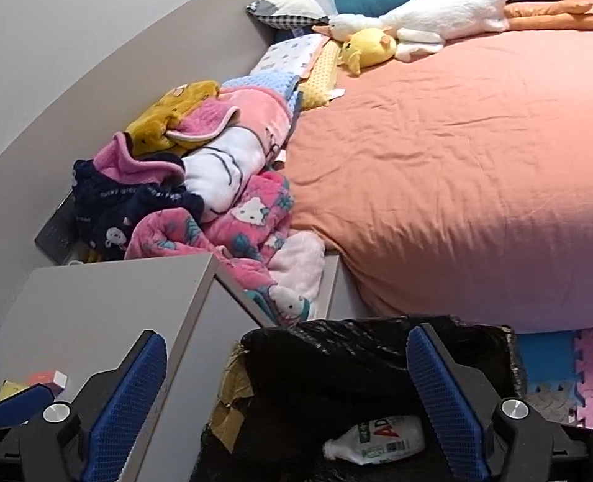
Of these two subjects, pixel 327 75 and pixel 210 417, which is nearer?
pixel 210 417

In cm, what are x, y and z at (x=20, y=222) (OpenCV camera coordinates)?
(-56.2, -3.5, 62.9)

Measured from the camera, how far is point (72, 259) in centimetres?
73.2

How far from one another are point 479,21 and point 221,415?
1403 millimetres

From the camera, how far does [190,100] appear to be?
2.951 ft

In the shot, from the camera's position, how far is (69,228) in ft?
2.405

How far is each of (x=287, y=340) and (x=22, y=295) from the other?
0.551 m

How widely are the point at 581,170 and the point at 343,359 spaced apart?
0.630 m

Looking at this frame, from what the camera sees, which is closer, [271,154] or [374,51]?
[271,154]

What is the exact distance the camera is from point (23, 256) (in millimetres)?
633

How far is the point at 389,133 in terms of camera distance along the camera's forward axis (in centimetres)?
94.0

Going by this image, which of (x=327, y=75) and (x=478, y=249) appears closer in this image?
(x=478, y=249)

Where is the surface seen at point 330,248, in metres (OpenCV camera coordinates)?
(0.071, 0.015, 0.804)

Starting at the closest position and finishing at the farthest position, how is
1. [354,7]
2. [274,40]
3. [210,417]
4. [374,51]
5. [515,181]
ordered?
[210,417]
[515,181]
[374,51]
[354,7]
[274,40]

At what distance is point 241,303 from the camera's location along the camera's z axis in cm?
47.6

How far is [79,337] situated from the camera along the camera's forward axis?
0.436 metres

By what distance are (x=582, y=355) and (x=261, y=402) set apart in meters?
0.859

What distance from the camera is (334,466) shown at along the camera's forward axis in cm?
47.3

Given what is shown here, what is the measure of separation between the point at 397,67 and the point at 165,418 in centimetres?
123.2

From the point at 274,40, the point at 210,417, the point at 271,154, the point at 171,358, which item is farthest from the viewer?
the point at 274,40

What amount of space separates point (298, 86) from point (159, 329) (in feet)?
3.453

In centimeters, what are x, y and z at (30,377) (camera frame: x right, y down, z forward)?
(-38.0, 19.9, 42.3)

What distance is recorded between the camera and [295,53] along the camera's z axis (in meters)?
1.377
